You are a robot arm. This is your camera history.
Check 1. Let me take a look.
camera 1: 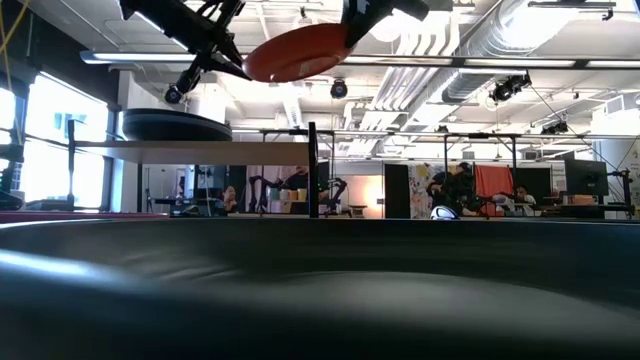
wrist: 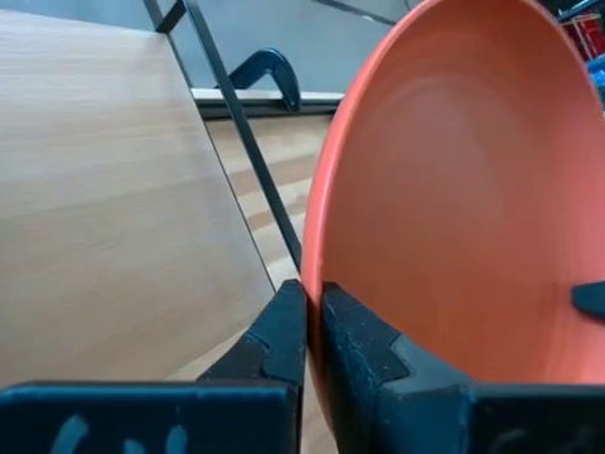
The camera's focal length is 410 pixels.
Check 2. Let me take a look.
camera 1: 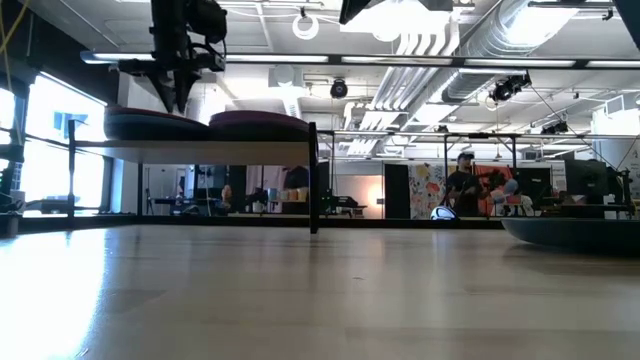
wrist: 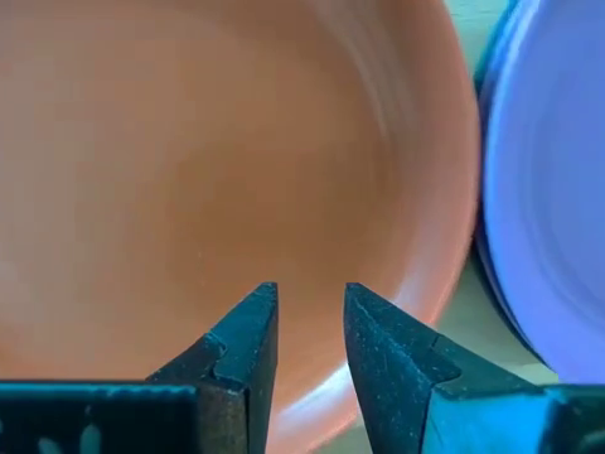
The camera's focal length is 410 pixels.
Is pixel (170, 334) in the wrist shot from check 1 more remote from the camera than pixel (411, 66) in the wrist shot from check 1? Yes.
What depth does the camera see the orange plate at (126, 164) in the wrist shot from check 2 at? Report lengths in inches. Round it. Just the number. 5
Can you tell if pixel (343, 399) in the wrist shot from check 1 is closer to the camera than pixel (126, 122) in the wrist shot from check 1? Yes.
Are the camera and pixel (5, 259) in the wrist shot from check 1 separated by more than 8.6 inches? No.
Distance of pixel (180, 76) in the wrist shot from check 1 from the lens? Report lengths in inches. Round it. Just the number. 10
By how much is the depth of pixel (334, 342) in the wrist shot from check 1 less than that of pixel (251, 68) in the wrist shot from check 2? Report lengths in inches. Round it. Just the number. 2
